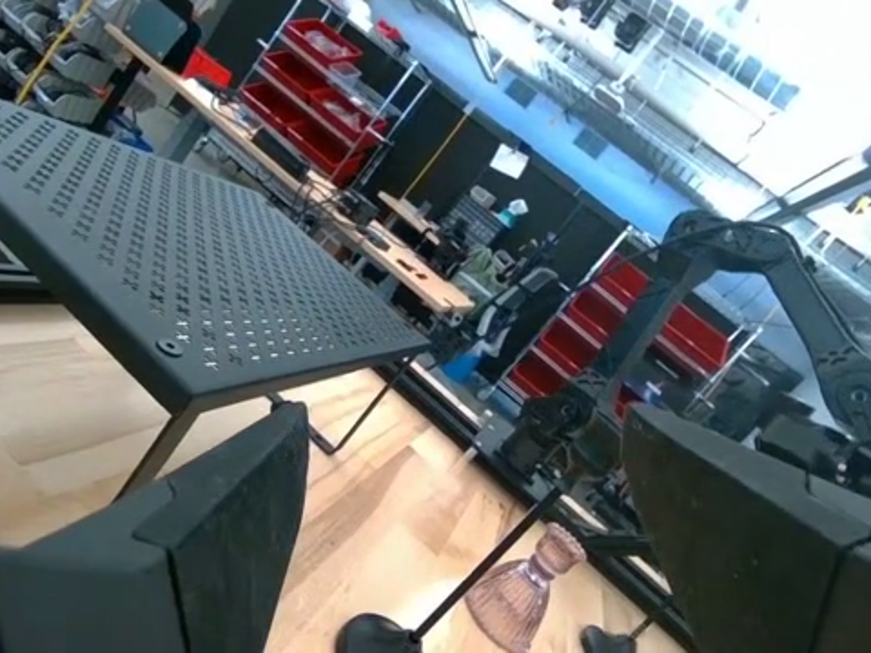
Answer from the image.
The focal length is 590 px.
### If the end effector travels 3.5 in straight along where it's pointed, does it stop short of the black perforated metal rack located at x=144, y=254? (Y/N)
Y

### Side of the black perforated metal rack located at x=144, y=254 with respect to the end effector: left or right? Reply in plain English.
The lateral correction needed for the black perforated metal rack located at x=144, y=254 is to the left.

